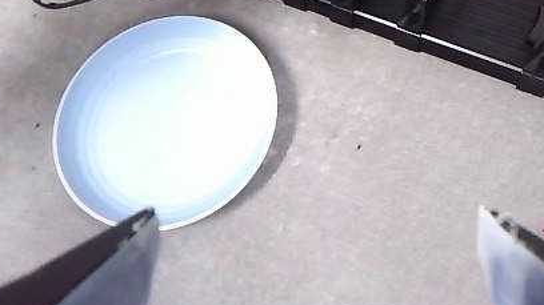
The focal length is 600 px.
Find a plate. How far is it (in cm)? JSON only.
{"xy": [164, 124], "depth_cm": 54.1}
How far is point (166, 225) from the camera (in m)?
0.49
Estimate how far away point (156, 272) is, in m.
0.49
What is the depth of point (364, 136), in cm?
51.2
